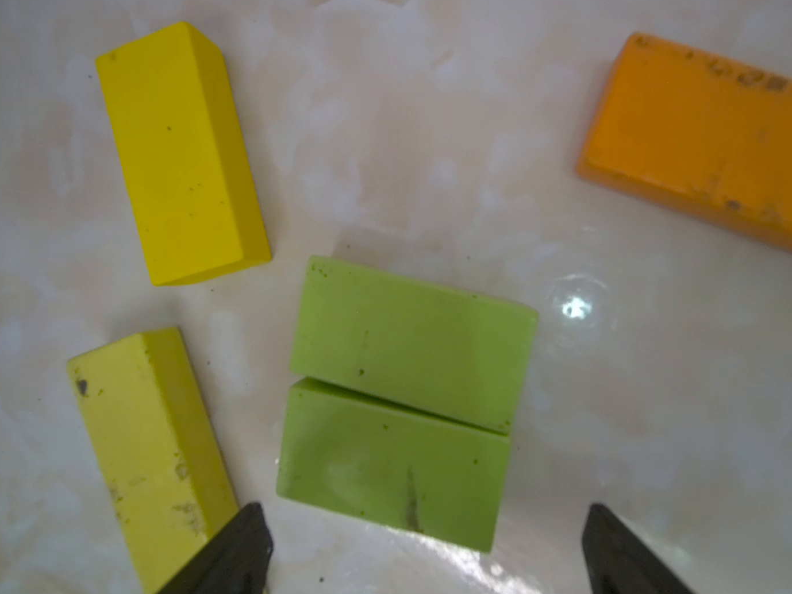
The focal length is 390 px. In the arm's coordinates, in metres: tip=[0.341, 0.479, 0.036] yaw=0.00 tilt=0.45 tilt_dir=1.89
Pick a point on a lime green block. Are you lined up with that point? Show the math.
Lime green block: at (395, 466)
Spot straight below the gripper: (438, 521)
Error right in the picture ≈ -0.011 m
Error up in the picture ≈ 0.013 m
Picture right, in the arm's axes = (cos(yaw), sin(yaw)) = (cos(0.00), sin(0.00)) = (1.000, 0.000)
Picture up, in the arm's axes = (-sin(yaw), cos(yaw)) = (0.000, 1.000)
Move = error right × picture right + error up × picture up = -0.011 × (1.000, 0.000) + 0.013 × (0.000, 1.000) = (-0.011, 0.013) m
Target = tip + move = (0.341, 0.479) + (-0.011, 0.013) = (0.330, 0.492) m
Distance to move = √((-0.011)² + 0.013²) = 0.017 m
Lined up (within 0.02 m)? 0.017 < 0.02, so yes
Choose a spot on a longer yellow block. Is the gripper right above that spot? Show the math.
Longer yellow block: at (134, 385)
Spot straight below the gripper: (438, 521)
Error right in the picture ≈ -0.088 m
Error up in the picture ≈ 0.030 m
Picture right, in the arm's axes = (cos(yaw), sin(yaw)) = (cos(0.00), sin(0.00)) = (1.000, 0.000)
Picture up, in the arm's axes = (-sin(yaw), cos(yaw)) = (0.000, 1.000)
Move = error right × picture right + error up × picture up = -0.088 × (1.000, 0.000) + 0.030 × (0.000, 1.000) = (-0.088, 0.030) m
Target = tip + move = (0.341, 0.479) + (-0.088, 0.030) = (0.253, 0.509) m
Distance to move = √((-0.088)² + 0.030²) = 0.093 m
Lined up (within 0.02 m)? 0.093 ≥ 0.02, so no
